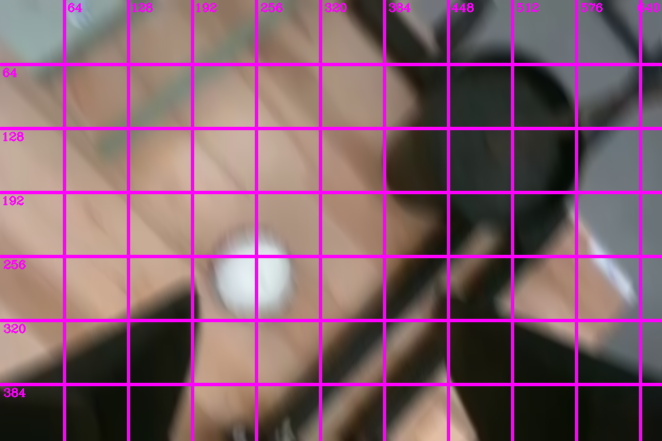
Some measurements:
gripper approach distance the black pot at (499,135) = 15.9 centimetres
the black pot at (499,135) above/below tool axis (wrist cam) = 2.3 centimetres up
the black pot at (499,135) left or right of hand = Right
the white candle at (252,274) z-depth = 29.9 centimetres
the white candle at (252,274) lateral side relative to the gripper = Left
